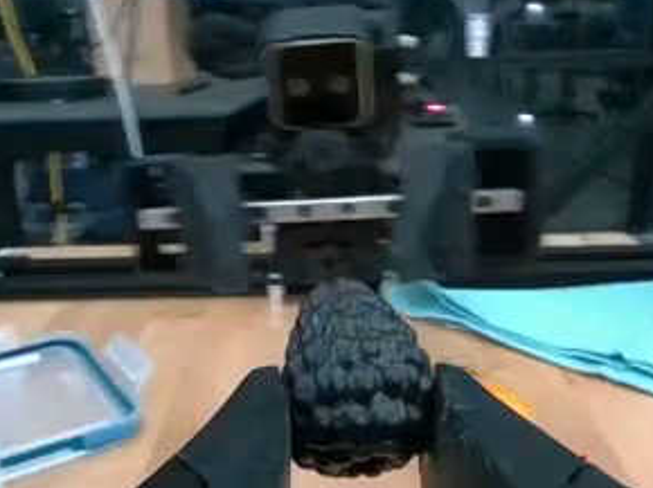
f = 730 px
Q: Compared to 10 mm, is the small dark bumpy berry wider?
A. No
B. Yes
A: B. Yes
Q: How far is the small dark bumpy berry from me, looking through this camera?
A. 393 mm
B. 96 mm
C. 194 mm
A: B. 96 mm
